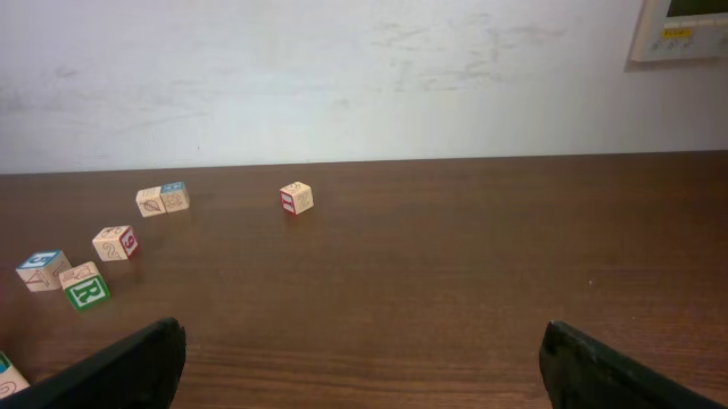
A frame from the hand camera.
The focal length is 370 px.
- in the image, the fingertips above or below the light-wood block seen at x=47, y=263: Below.
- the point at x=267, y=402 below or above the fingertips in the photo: Below.
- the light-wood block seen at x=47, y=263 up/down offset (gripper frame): 144 mm down.
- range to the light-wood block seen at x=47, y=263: 382 mm.
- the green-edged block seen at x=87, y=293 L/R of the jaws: Left.
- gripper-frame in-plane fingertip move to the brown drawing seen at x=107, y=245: 292 mm to the left, 147 mm down.
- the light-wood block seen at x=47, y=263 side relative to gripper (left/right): Left.
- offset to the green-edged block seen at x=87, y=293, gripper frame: 270 mm to the left, 159 mm down, 216 mm forward.
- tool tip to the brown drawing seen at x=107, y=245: 434 mm.
